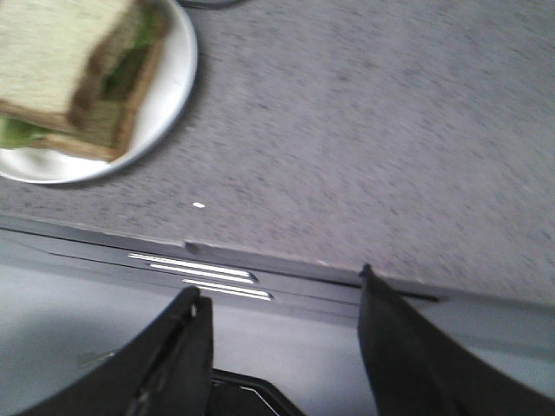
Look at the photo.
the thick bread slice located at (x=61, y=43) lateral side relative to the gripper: left
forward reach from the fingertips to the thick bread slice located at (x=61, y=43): 186 millimetres
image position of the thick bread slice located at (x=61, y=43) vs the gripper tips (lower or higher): higher
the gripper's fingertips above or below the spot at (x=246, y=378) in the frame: above
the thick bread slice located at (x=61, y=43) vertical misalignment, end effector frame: up 67 millimetres
